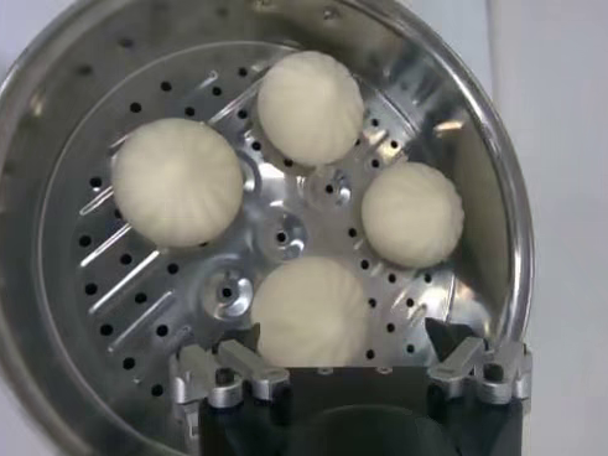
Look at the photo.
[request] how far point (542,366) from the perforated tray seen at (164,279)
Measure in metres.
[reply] Around 0.433 m, point to point.
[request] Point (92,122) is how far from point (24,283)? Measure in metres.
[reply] Roughly 0.103 m in a straight line.
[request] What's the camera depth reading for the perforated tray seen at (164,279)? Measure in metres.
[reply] That's 0.253 m.
